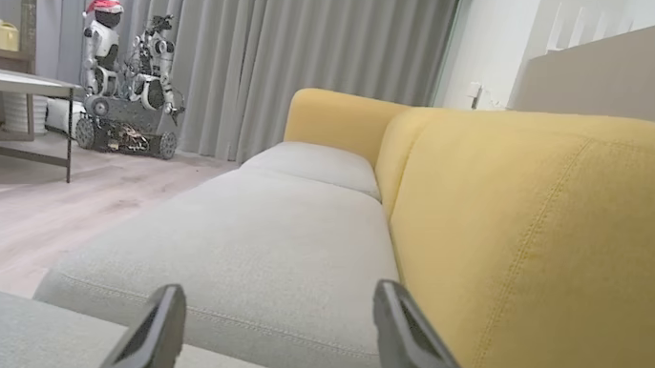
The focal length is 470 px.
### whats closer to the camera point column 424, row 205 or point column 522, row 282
point column 522, row 282

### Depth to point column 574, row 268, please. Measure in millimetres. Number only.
509

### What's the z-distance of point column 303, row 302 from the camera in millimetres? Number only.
666

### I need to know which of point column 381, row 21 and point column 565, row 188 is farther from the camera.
point column 381, row 21

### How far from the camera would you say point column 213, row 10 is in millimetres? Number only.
3782

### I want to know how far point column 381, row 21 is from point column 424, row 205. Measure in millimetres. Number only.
2999

